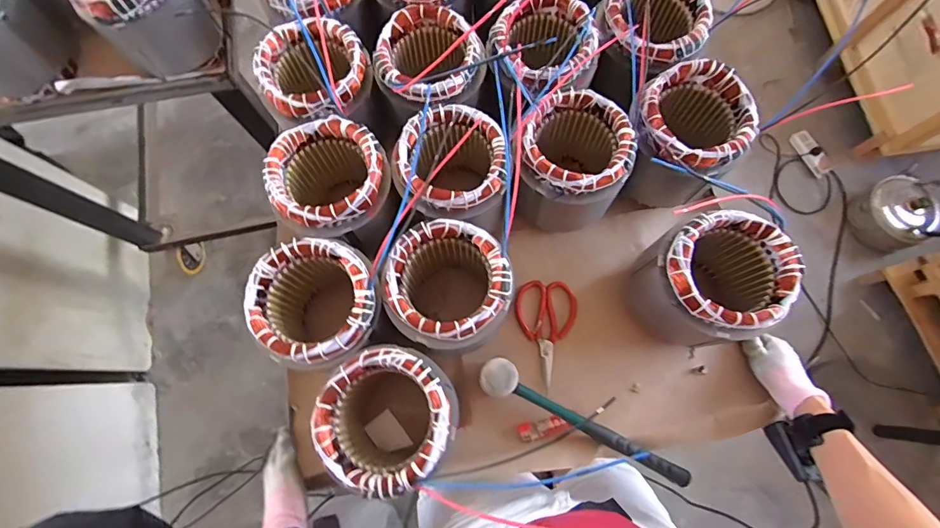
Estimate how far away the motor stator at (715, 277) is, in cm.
56.7
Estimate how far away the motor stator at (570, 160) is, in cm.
60.6
